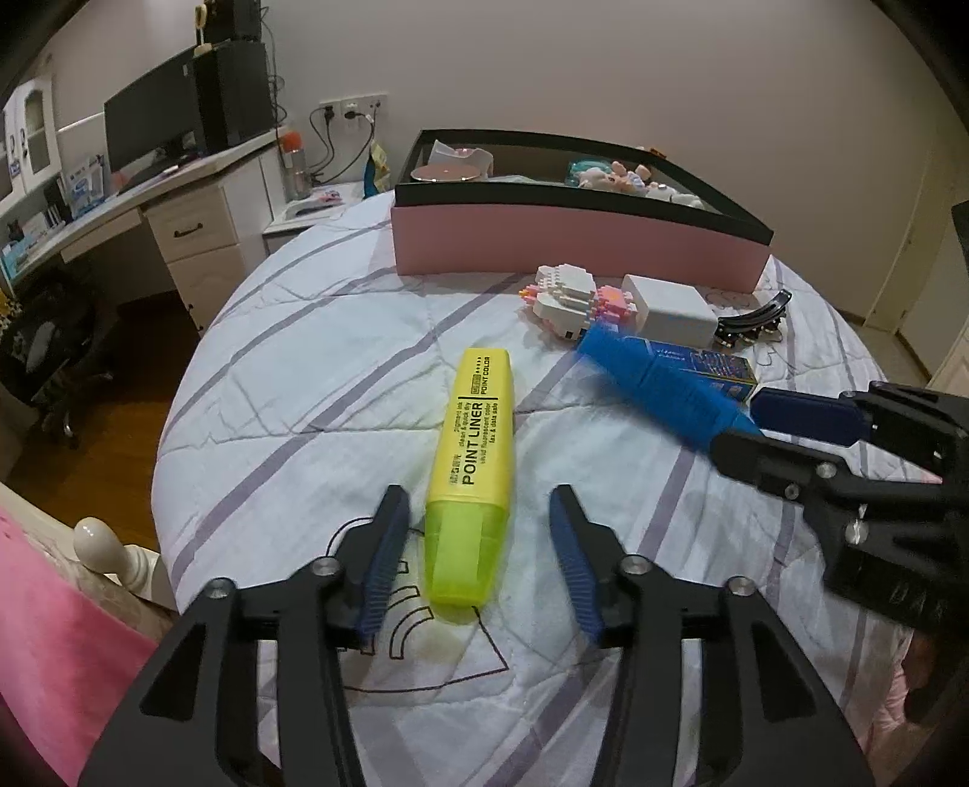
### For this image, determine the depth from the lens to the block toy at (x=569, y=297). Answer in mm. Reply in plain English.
Along the camera's viewing axis, the block toy at (x=569, y=297) is 171 millimetres out.

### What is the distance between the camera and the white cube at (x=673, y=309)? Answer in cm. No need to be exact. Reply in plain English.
The distance from the camera to the white cube at (x=673, y=309) is 17 centimetres.

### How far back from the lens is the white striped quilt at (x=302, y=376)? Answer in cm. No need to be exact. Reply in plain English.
In camera coordinates, the white striped quilt at (x=302, y=376) has a depth of 16 centimetres.

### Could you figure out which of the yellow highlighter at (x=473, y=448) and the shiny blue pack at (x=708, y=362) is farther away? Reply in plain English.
Given the yellow highlighter at (x=473, y=448) and the shiny blue pack at (x=708, y=362), the farther one from the lens is the shiny blue pack.

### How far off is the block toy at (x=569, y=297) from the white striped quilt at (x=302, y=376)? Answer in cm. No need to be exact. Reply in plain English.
A straight line from the white striped quilt at (x=302, y=376) to the block toy at (x=569, y=297) would be 13 centimetres long.

